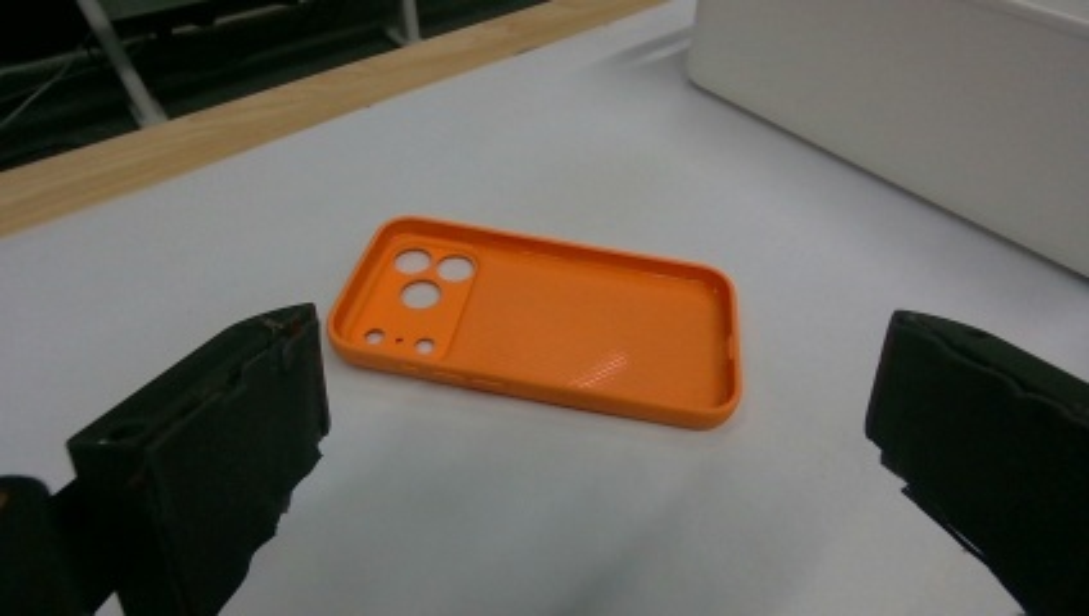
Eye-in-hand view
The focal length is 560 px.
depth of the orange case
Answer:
22 centimeters
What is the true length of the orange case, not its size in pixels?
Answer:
15 centimeters
